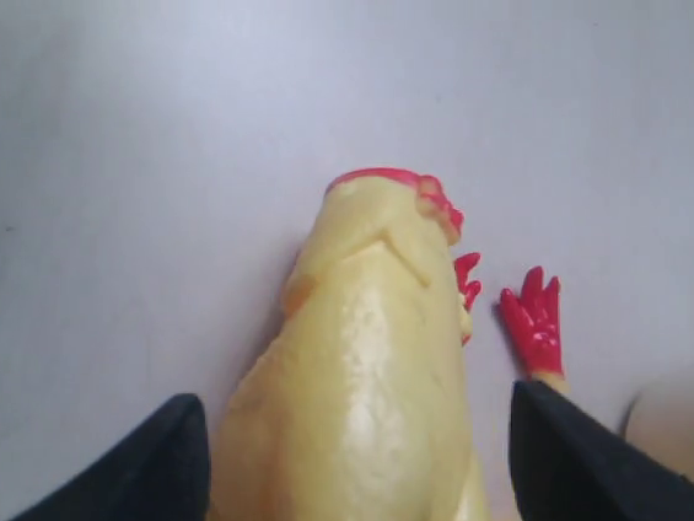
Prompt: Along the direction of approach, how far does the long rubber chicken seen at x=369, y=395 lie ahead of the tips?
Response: 1 centimetre

